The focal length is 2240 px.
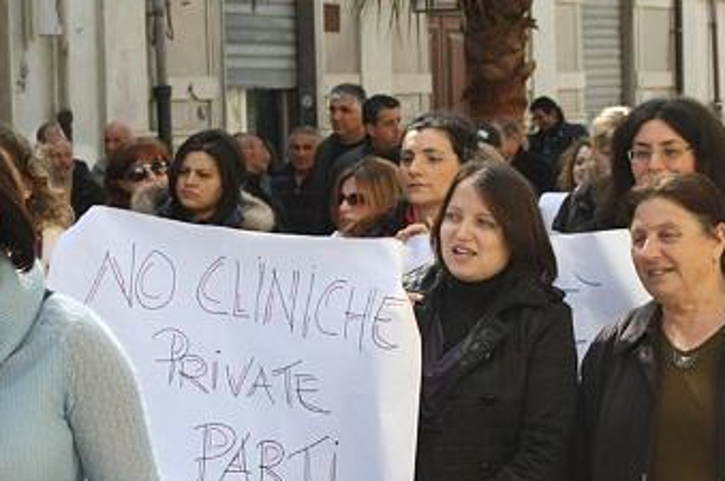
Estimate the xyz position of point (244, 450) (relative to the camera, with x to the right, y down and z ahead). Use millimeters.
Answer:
(-301, 537, 5728)

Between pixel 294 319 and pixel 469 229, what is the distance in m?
0.89

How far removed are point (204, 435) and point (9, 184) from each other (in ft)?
8.49

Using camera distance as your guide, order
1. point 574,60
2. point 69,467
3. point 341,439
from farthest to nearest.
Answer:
point 574,60
point 341,439
point 69,467

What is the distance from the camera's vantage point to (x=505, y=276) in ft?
16.2

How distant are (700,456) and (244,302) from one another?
1701mm

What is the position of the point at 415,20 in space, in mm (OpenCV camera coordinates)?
(529, -2179, 22212)

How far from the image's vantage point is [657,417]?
4.54 metres

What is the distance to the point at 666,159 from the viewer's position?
5.86m

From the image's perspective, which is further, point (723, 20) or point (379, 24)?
point (723, 20)

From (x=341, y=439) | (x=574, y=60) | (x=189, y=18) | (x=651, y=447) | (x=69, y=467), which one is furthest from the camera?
(x=574, y=60)

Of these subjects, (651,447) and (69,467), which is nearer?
(69,467)

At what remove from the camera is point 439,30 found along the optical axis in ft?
75.9

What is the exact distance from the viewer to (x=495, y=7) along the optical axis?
12226 mm

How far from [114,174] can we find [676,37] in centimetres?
2000

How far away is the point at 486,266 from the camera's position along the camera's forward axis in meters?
4.90

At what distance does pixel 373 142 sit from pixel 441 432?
23.7 ft

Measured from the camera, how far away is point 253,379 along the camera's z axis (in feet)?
19.0

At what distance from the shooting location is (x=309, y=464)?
546 centimetres

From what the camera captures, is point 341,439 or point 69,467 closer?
point 69,467

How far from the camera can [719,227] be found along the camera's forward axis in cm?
465

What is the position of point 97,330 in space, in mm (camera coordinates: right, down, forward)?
(-404, 137, 3408)

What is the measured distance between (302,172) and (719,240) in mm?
8388
